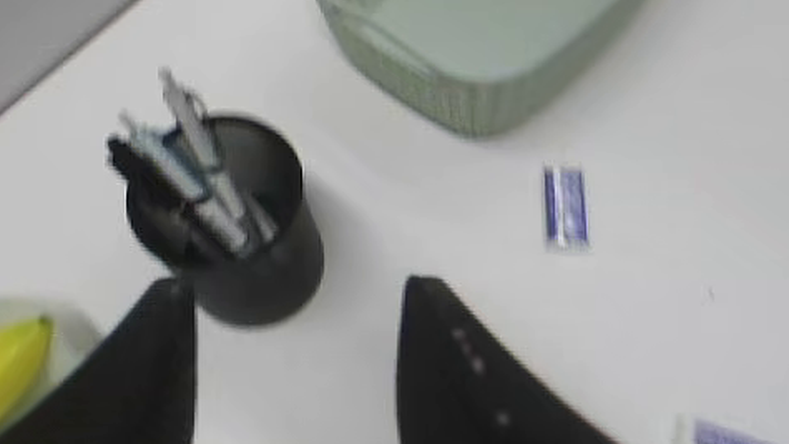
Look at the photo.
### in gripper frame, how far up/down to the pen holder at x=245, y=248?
down 124 millimeters

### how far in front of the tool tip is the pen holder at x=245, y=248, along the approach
242 millimeters

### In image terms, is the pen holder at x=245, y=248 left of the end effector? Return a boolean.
true

